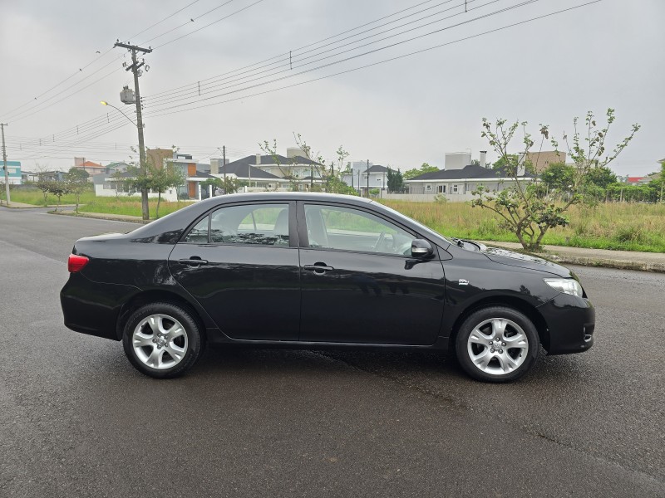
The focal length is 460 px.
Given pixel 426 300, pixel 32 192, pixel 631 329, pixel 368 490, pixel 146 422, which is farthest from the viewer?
pixel 32 192

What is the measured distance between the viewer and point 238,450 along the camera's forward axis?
289 cm

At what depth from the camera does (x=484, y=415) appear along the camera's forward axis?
11.0ft

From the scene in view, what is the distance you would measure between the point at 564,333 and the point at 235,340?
109 inches

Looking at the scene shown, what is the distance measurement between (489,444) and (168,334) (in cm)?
266

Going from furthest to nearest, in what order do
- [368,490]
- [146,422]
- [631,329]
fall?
[631,329], [146,422], [368,490]

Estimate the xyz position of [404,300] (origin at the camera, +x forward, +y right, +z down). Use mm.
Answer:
(3832, 594, 429)

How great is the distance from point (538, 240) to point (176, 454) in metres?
10.9

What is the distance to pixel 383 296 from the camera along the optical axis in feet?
12.6

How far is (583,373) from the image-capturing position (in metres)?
4.14

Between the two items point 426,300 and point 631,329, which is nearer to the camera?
point 426,300

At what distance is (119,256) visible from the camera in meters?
4.04

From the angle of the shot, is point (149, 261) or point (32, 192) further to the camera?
point (32, 192)

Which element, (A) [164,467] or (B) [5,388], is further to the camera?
(B) [5,388]

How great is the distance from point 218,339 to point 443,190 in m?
63.3

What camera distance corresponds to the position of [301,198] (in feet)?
13.6

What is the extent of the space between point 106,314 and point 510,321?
3449 mm

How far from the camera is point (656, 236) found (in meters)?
12.8

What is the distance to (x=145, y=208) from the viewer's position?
2739cm

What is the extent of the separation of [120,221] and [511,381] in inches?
1036

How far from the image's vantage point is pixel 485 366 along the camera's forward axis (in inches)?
153

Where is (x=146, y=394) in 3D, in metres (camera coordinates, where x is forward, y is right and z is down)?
(3.69, -1.48, 1.16)

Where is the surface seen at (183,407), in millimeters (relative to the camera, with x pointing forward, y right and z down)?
(3479, -1119, 1187)
